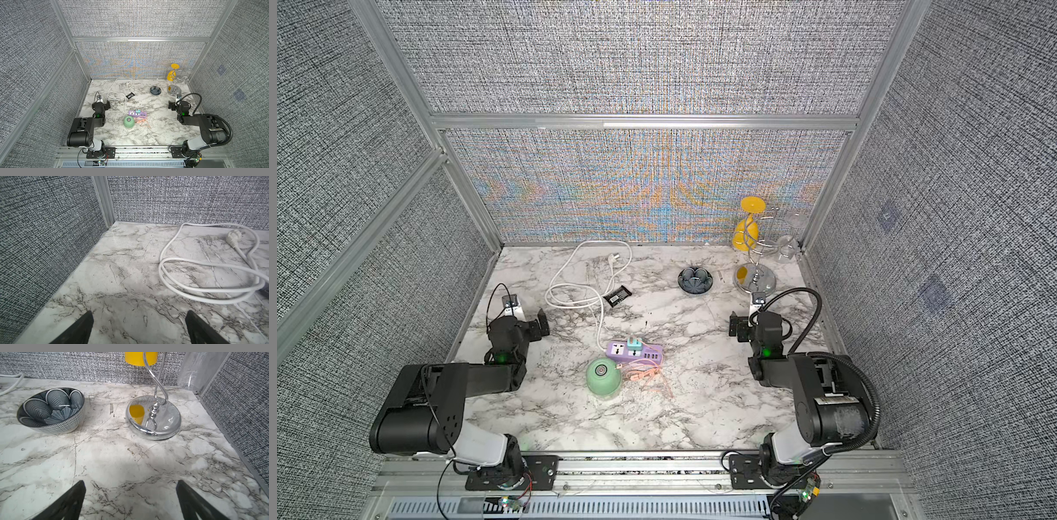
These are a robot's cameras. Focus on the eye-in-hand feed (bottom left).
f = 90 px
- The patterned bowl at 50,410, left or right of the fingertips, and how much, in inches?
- For the patterned bowl at 50,410: 7.5 in left.
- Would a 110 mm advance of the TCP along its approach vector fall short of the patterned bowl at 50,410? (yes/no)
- Yes
